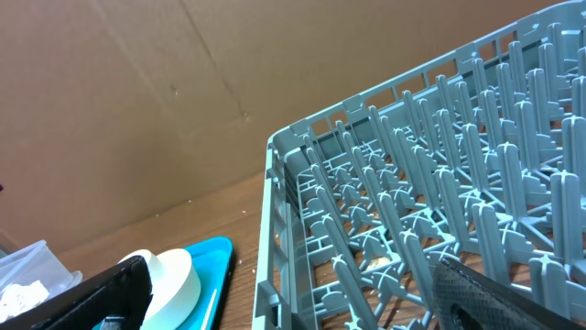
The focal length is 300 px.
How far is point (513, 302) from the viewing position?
0.064m

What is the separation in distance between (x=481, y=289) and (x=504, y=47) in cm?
49.2

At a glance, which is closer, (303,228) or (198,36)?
(303,228)

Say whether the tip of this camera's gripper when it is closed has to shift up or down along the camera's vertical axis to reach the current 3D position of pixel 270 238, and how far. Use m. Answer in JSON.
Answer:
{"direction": "down", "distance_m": 0.030}

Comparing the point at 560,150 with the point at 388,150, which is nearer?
the point at 560,150

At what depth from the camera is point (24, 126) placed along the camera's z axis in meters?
0.644

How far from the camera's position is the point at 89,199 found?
2.369 ft

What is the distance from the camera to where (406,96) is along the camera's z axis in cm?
42.7

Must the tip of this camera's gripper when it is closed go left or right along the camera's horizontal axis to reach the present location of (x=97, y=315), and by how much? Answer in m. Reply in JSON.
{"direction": "left", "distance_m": 0.046}

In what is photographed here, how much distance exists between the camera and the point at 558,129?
13.46 inches

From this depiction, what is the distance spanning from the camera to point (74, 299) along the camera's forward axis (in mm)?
65

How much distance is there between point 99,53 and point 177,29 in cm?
16.5

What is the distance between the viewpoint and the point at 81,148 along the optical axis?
0.658 meters

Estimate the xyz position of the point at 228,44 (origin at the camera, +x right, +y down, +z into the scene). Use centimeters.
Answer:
(-11.2, -21.7, 53.8)

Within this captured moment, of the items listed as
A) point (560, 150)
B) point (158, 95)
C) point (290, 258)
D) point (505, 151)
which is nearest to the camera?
point (505, 151)

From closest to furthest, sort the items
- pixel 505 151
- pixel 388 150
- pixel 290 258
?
pixel 505 151 < pixel 290 258 < pixel 388 150

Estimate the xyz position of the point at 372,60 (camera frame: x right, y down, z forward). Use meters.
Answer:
(0.148, -0.186, 0.536)

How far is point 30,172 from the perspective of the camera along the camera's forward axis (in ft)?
2.293

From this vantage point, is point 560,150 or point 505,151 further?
point 560,150

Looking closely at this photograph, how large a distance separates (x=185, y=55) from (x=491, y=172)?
51.8cm

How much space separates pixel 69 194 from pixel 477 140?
2.788 ft

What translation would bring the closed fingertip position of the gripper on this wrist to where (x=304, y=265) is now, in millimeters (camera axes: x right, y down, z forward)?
(15, 71, 216)

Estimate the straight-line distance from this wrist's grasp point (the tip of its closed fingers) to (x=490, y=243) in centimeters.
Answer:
17.6

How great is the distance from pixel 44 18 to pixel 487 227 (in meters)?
0.739

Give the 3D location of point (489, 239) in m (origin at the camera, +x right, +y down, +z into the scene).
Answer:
(0.136, 0.052, 0.202)

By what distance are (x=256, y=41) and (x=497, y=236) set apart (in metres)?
0.472

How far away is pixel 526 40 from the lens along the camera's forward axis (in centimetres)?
40.9
